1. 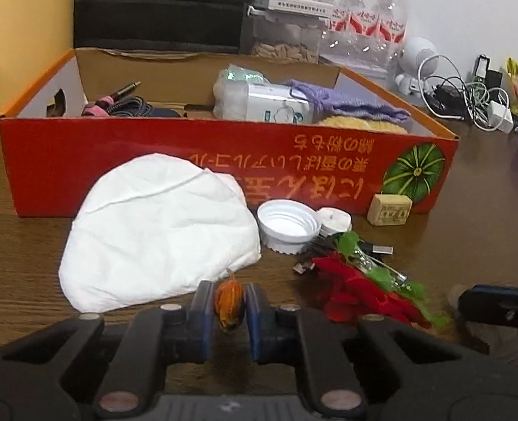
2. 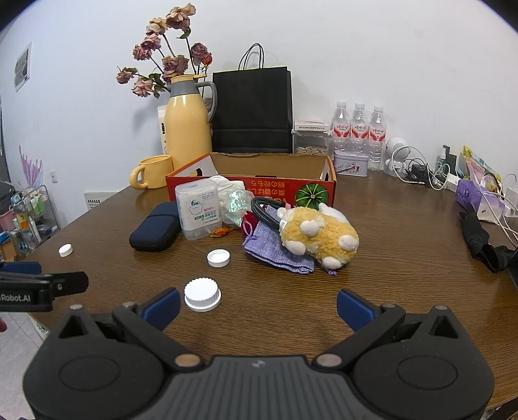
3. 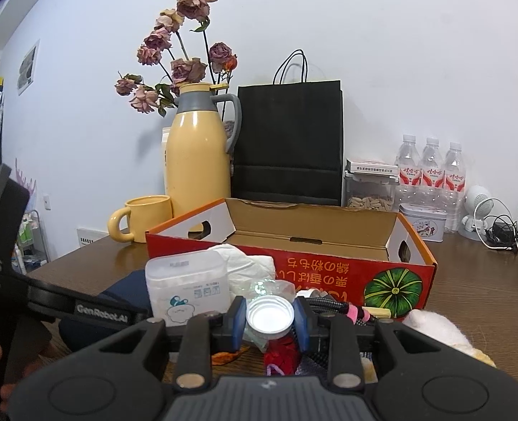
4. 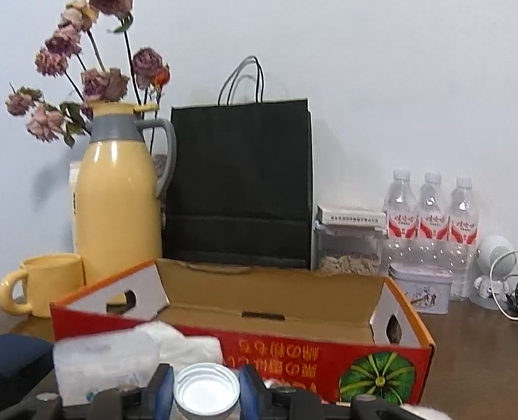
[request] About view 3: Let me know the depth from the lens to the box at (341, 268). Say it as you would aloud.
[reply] Two hundred thirty-six millimetres.
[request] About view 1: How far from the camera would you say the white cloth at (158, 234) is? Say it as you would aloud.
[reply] One hundred ninety-three millimetres.
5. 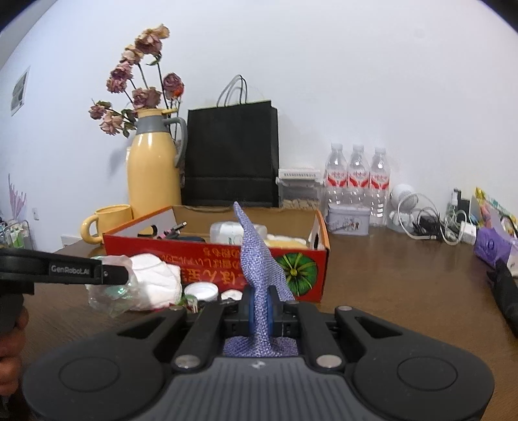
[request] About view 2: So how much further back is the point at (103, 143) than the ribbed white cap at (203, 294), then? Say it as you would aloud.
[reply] Seven hundred forty-seven millimetres.
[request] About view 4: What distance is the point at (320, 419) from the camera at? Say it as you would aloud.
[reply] Seventy-four millimetres.
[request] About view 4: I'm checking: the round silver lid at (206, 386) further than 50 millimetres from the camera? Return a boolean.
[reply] True
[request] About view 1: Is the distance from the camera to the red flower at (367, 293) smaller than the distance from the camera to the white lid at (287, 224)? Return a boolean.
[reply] True
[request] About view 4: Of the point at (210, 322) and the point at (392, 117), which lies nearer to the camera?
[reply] The point at (210, 322).
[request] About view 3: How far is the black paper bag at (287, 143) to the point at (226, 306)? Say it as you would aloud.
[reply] Four hundred sixty-one millimetres.
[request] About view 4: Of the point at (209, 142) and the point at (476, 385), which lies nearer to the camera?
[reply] The point at (476, 385).
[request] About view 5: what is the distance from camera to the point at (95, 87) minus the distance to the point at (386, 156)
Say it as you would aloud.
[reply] One hundred forty-six millimetres.
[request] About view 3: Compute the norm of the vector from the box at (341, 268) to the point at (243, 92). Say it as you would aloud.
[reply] Five hundred nineteen millimetres.
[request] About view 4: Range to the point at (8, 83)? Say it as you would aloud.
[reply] Eight hundred fifty-five millimetres.
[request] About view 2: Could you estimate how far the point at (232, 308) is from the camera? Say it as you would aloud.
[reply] Two hundred fifty millimetres.
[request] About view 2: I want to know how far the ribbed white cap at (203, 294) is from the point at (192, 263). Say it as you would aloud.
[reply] Eighty-three millimetres.
